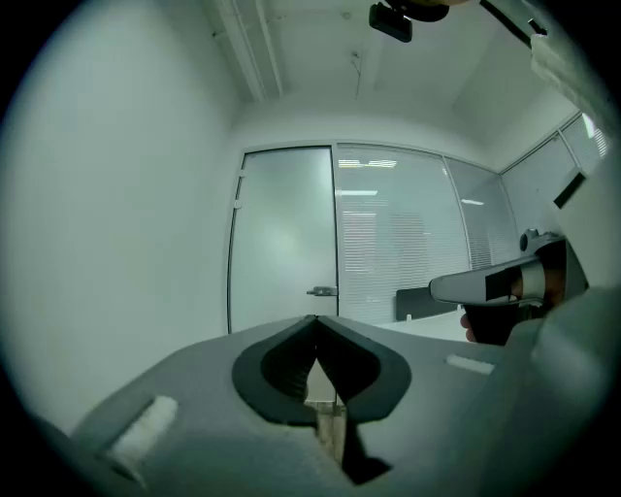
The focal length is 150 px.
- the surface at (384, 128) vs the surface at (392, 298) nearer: The surface at (392, 298)
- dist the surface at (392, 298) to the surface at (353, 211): 72.9 cm
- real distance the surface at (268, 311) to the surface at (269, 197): 91.1 cm
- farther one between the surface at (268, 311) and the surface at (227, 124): The surface at (227, 124)
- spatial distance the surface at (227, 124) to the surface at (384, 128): 176.0 cm
